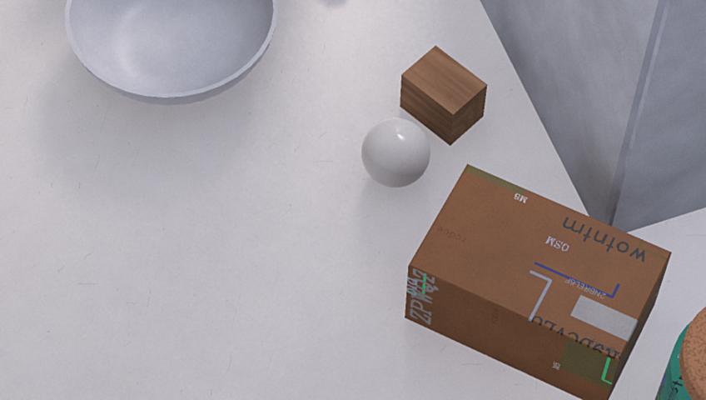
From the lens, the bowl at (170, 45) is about 1.12 m away.
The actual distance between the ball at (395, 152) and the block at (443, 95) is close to 0.05 m.
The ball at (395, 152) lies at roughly 1.03 m from the camera.
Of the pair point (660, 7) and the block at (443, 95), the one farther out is the block at (443, 95).
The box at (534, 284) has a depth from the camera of 0.95 m.
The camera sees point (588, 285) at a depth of 0.95 m.
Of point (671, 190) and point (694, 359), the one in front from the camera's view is point (694, 359).
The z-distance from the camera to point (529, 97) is 1.10 m.
